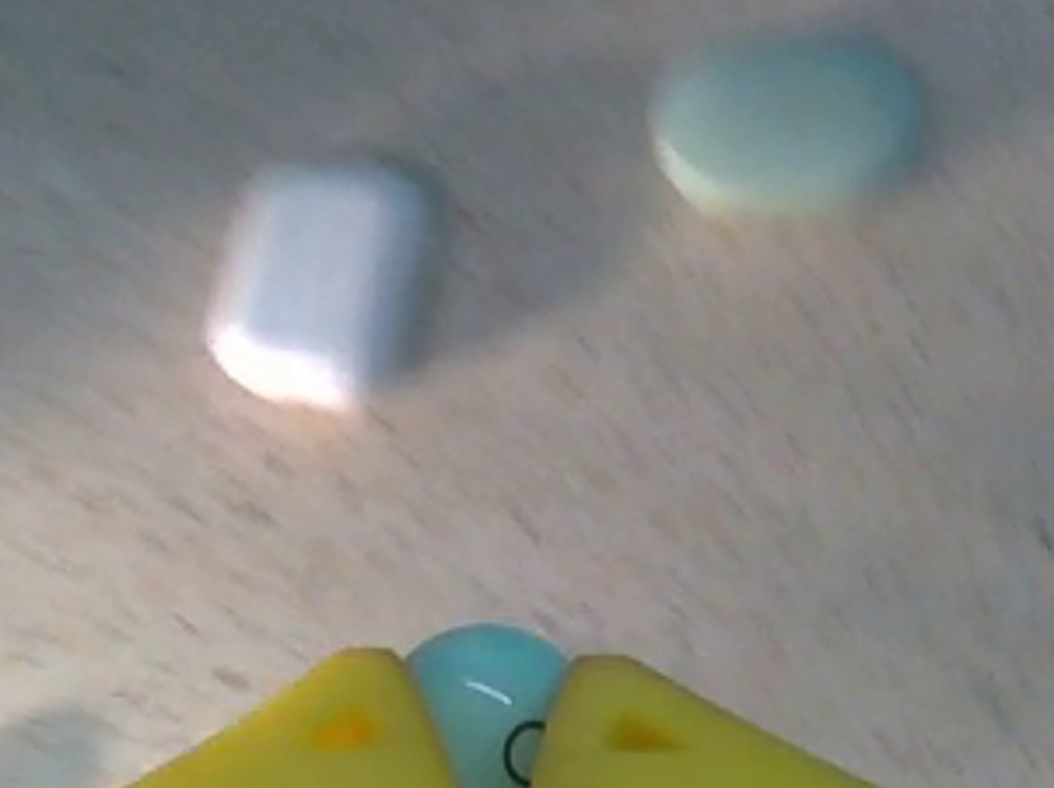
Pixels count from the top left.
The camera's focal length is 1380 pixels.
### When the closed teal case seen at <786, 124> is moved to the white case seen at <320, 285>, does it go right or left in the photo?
left

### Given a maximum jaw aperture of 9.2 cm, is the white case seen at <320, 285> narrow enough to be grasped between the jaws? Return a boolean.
true

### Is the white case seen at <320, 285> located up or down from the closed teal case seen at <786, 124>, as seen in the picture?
down

